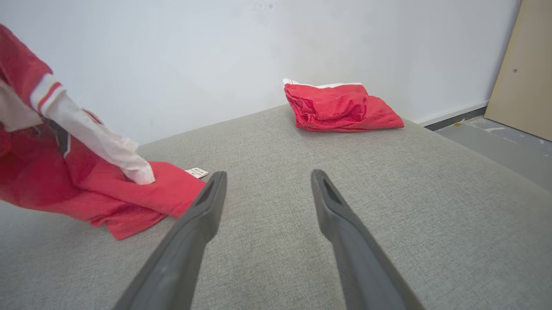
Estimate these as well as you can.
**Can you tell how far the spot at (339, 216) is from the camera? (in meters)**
Somewhere near 0.082m.

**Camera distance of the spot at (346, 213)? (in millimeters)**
It's roughly 83mm from the lens.

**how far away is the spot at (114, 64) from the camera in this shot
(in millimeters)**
It's roughly 493mm from the lens.

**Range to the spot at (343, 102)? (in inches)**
That's 12.4in.

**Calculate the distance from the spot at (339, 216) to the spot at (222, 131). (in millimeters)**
Around 360mm, point to point.

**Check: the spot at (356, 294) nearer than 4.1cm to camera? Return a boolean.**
false

